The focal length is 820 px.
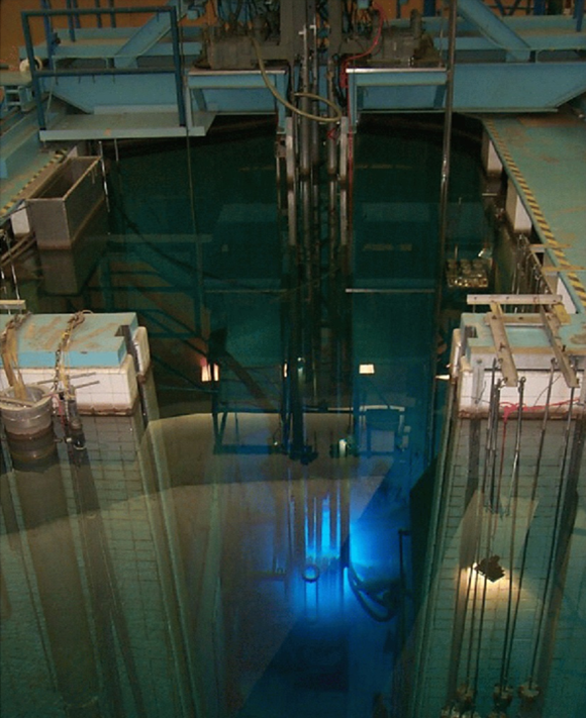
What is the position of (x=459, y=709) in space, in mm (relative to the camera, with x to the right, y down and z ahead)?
(600, 1265, 2973)

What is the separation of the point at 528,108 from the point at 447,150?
2.82 m

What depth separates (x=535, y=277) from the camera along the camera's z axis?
5.72 meters

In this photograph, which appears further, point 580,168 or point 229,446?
point 580,168

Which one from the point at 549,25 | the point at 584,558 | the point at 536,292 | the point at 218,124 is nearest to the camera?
the point at 584,558

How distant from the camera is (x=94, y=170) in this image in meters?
7.84

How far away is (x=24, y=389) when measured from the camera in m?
4.39

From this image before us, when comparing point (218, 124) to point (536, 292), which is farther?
point (218, 124)

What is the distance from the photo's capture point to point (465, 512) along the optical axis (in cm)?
392

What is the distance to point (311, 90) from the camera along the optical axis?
7133mm

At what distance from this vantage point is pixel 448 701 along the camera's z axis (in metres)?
3.01

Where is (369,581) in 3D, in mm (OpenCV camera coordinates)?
(331, 964, 3572)

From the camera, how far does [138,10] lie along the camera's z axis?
291 inches

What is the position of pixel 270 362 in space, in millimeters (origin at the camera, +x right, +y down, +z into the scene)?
(-150, 20, 5426)

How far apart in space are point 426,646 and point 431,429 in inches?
63.3

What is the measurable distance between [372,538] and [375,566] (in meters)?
0.18

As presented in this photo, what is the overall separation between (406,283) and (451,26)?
1.94m

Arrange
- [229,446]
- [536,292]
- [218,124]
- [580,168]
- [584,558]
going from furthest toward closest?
[218,124], [580,168], [536,292], [229,446], [584,558]

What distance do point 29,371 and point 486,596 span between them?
2617mm

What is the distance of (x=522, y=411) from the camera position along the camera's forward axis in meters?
4.42

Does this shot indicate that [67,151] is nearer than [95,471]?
No

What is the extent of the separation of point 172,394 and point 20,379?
0.95 metres

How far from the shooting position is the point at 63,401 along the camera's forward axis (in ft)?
14.7
